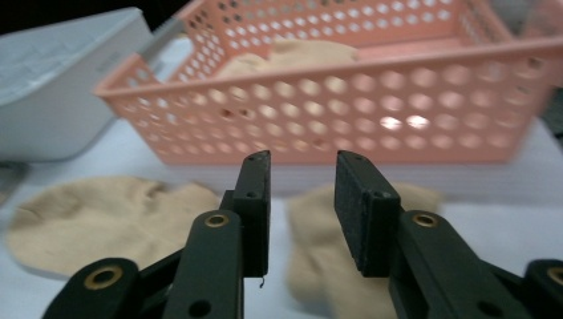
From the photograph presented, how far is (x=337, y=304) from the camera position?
12.2 cm

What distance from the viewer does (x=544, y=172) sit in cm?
17.2

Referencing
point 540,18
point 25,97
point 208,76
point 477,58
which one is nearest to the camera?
point 477,58

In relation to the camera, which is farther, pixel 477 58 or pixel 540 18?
pixel 540 18

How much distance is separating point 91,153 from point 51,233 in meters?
0.108

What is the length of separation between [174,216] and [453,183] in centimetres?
18.9

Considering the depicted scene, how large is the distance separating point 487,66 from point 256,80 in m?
0.116

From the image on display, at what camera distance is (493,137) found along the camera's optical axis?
16.6cm

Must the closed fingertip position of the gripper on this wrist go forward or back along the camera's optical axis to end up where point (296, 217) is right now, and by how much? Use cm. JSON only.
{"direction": "forward", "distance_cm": 4.4}

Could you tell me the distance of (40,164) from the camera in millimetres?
315

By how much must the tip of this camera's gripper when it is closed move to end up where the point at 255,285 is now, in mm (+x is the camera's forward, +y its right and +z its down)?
(52, -23, 65)

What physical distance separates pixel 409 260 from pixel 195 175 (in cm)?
20.3

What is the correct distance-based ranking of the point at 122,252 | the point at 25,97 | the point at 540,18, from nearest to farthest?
the point at 540,18
the point at 122,252
the point at 25,97

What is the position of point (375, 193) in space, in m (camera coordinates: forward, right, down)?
(0.077, 0.025, 0.009)

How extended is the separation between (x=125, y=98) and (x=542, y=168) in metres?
0.274

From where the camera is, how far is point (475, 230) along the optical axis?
0.513ft

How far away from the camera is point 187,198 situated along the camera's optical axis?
8.40 inches

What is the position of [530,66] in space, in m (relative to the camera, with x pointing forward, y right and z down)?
(0.134, 0.117, -0.043)

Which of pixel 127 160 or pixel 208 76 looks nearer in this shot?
pixel 127 160

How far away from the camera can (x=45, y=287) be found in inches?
7.76

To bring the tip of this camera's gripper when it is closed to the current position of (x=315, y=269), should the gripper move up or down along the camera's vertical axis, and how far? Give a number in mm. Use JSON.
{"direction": "down", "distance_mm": 47}

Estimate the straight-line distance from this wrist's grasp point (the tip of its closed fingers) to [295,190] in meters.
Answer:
0.095

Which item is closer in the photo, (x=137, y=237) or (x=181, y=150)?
(x=137, y=237)

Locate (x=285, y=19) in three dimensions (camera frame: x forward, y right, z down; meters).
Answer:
(0.333, 0.006, -0.162)

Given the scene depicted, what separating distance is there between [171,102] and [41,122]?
17.2 centimetres

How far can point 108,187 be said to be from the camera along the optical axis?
0.226 meters

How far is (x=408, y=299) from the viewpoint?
2.72 inches
